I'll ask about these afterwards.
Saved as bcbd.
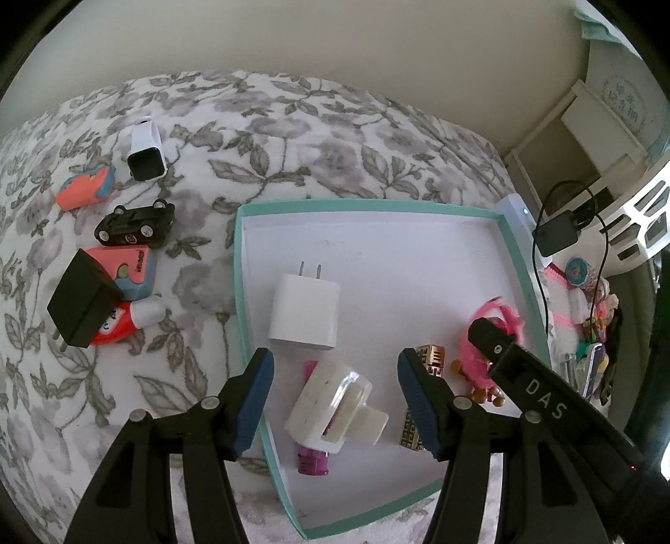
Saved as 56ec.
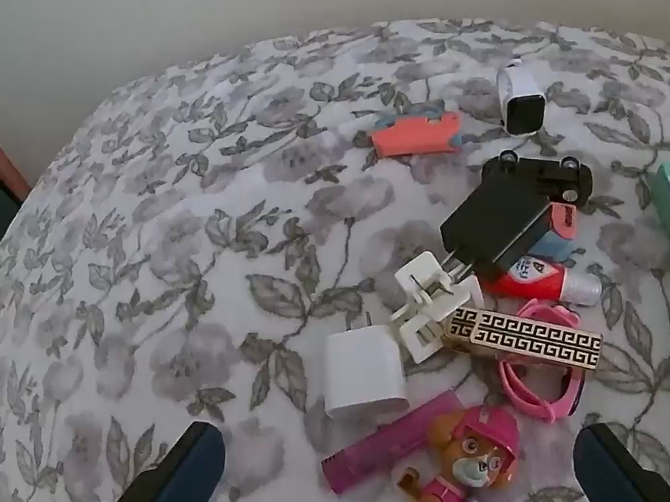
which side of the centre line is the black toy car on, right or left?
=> right
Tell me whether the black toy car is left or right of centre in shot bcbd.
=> left
